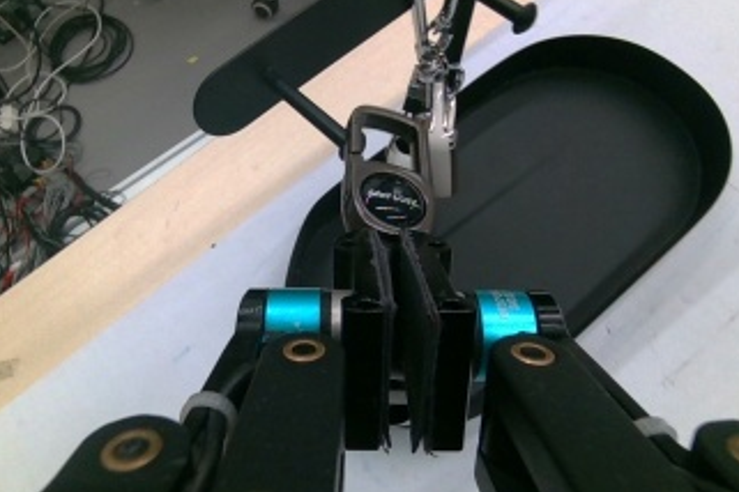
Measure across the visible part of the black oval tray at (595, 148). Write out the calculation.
Actual size ≈ 15.9 cm
Edges: (479, 82), (651, 264)
Size in the image = √((651 - 479)² + (264 - 82)²) = 250 px
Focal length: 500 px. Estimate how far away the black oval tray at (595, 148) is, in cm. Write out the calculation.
Distance from the camera = focal length · actual size / size in the image = 500 · 15.9 / 250 = 31.8 cm
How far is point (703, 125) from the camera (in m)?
0.310
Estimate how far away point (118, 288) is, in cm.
34.5
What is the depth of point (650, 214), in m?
0.307
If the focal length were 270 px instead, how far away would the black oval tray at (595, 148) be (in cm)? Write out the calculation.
Distance from the camera = focal length · actual size / size in the image = 270 · 15.9 / 250 = 17.2 cm
